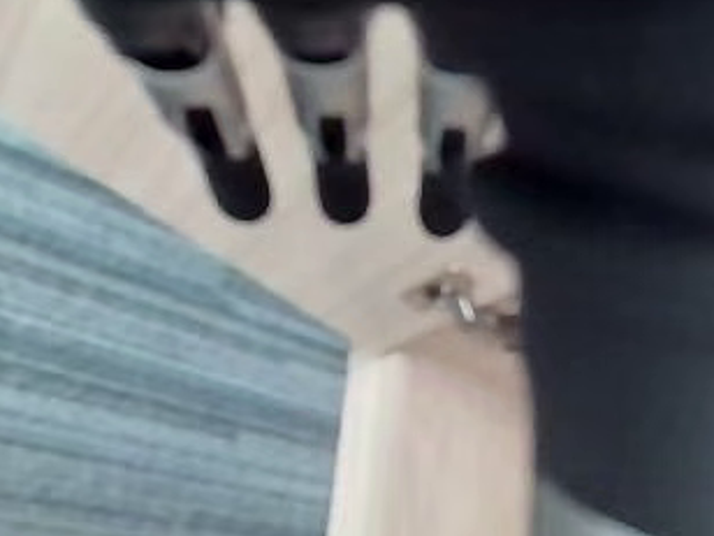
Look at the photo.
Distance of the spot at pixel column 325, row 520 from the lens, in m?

0.521m

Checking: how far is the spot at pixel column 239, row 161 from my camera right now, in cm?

17.4cm

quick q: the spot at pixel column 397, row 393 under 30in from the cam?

Yes

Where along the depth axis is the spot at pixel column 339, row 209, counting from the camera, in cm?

20.0cm

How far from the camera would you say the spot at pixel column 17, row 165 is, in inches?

19.5in

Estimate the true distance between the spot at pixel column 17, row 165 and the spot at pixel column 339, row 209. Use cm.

36.6cm

